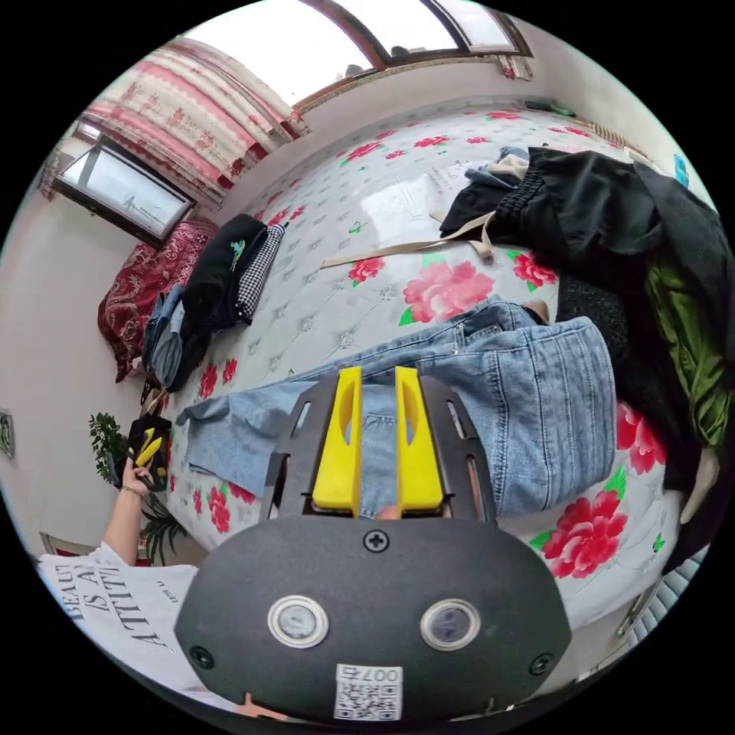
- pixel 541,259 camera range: 298 mm
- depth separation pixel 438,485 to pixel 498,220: 266 mm
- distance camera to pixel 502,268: 336 mm
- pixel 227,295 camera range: 604 mm
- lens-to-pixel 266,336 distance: 595 mm
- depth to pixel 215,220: 1400 mm
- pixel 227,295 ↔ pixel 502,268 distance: 780 mm
